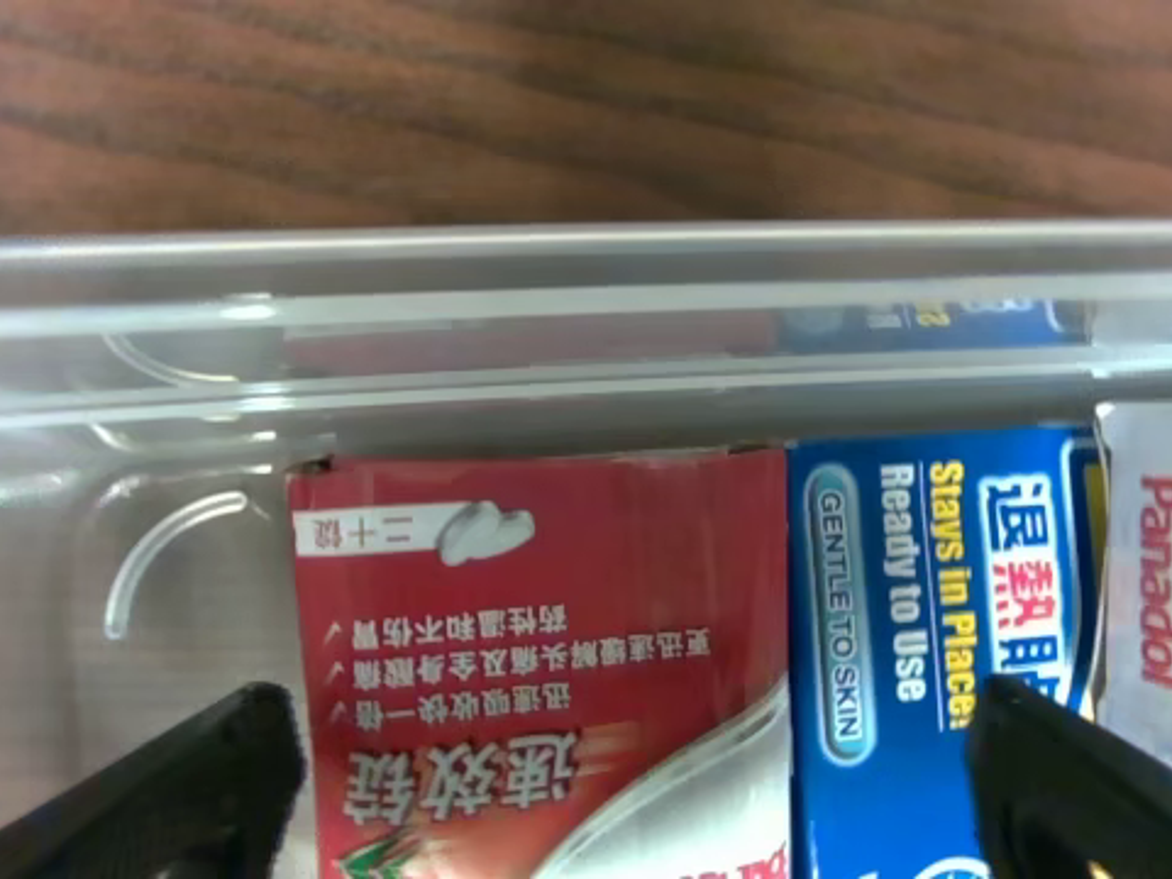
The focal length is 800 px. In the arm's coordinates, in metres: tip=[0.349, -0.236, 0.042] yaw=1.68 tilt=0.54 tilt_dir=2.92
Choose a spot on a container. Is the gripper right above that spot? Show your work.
Container: at (84, 387)
Spot straight below the gripper: (589, 695)
Error right in the picture ≈ -0.079 m
Error up in the picture ≈ 0.044 m
Picture right, in the arm's axes = (cos(yaw), sin(yaw)) = (cos(1.68), sin(1.68)) = (-0.109, 0.994)
Picture up, in the arm's axes = (-sin(yaw), cos(yaw)) = (-0.994, -0.109)
Move = error right × picture right + error up × picture up = -0.079 × (-0.109, 0.994) + 0.044 × (-0.994, -0.109) = (-0.035, -0.083) m
Target = tip + move = (0.349, -0.236) + (-0.035, -0.083) = (0.314, -0.319) m
Length of the move = √((-0.035)² + (-0.083)²) = 0.090 m
Lined up (within 0.02 m)? 0.090 ≥ 0.02, so no
